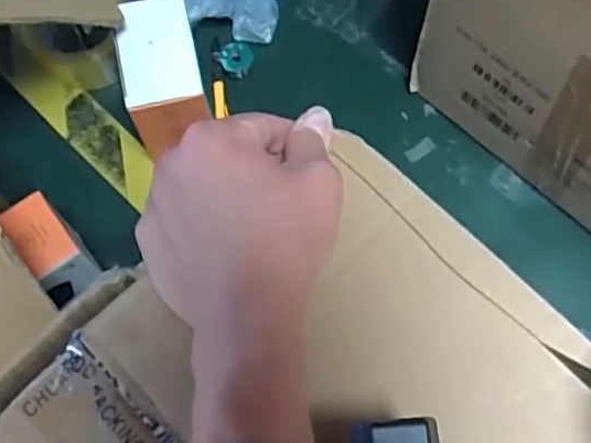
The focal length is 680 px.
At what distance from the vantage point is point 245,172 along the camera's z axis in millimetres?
300

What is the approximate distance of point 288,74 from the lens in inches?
26.63

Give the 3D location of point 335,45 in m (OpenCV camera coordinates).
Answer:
(0.041, -0.178, 0.691)

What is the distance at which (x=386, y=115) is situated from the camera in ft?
2.178

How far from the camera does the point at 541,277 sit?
0.618 meters

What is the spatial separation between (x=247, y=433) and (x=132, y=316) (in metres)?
0.105

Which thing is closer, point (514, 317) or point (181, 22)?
point (514, 317)

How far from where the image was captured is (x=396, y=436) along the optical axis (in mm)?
260

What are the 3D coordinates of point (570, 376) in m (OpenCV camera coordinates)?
(0.128, 0.072, 0.317)

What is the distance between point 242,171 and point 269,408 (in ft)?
0.335

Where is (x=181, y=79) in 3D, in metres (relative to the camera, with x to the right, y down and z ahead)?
(-0.094, -0.116, 0.557)

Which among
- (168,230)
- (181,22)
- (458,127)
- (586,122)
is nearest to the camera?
(168,230)

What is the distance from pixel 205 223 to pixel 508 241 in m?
0.402

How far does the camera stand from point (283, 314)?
286mm

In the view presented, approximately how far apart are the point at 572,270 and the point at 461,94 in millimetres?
188

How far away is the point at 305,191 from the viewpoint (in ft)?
0.993

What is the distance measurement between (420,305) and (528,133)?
0.972 ft

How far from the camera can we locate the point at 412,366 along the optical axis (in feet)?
1.080

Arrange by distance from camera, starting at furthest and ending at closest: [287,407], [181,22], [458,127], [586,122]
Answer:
[458,127] → [181,22] → [586,122] → [287,407]

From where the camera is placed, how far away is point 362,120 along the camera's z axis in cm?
66.2

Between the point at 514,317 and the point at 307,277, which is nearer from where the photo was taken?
the point at 307,277

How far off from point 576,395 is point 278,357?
0.144 metres

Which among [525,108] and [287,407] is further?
[525,108]
